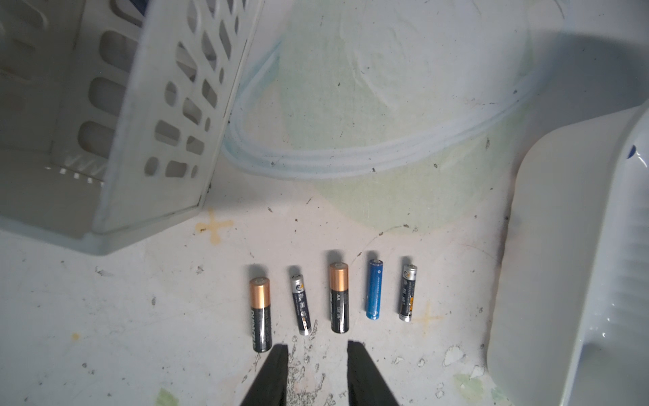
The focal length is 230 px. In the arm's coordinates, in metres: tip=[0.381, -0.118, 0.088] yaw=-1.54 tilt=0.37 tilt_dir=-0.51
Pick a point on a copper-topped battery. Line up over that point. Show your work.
Copper-topped battery: pixel (339, 269)
Going straight down, the gripper lands at: (299, 270)
Gap right in the image ≈ 0.027 m
Gap up in the image ≈ 0.001 m
Image right, in the arm's axes = (cos(yaw), sin(yaw)) = (cos(-1.54), sin(-1.54)) = (0.031, -1.000)
Image up, in the arm's axes = (-sin(yaw), cos(yaw)) = (1.000, 0.031)
Move = gap right · image right + gap up · image up = 0.027 · (0.031, -1.000) + 0.001 · (1.000, 0.031) = (0.002, -0.027) m
New position = tip + move = (0.381, -0.118) + (0.002, -0.027) = (0.383, -0.145) m
Distance to move = √(0.002² + (-0.027)²) = 0.027 m
Lined up before moving (within 0.02 m)? 0.027 ≥ 0.02, so no
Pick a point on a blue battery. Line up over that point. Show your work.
Blue battery: pixel (375, 264)
Going straight down, the gripper lands at: (299, 270)
Gap right in the image ≈ 0.056 m
Gap up in the image ≈ 0.002 m
Image right, in the arm's axes = (cos(yaw), sin(yaw)) = (cos(-1.54), sin(-1.54)) = (0.031, -1.000)
Image up, in the arm's axes = (-sin(yaw), cos(yaw)) = (1.000, 0.031)
Move = gap right · image right + gap up · image up = 0.056 · (0.031, -1.000) + 0.002 · (1.000, 0.031) = (0.004, -0.056) m
New position = tip + move = (0.381, -0.118) + (0.004, -0.056) = (0.385, -0.174) m
Distance to move = √(0.004² + (-0.056)²) = 0.056 m
Lined up before moving (within 0.02 m)? 0.056 ≥ 0.02, so no
